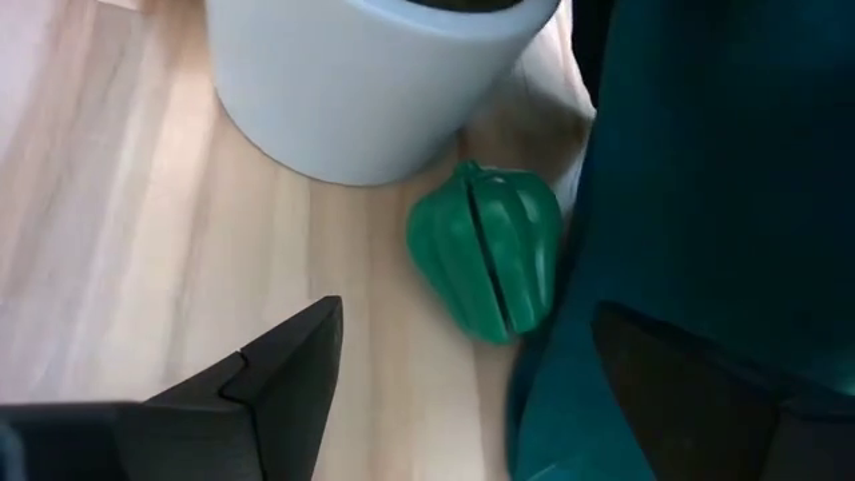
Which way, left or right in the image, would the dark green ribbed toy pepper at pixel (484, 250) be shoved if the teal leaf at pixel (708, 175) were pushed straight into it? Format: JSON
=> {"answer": "left"}
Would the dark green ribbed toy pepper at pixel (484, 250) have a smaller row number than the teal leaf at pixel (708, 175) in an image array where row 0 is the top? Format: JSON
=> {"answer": "no"}
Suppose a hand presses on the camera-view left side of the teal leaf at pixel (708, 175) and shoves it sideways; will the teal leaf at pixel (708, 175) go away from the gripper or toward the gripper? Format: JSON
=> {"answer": "away from the gripper"}
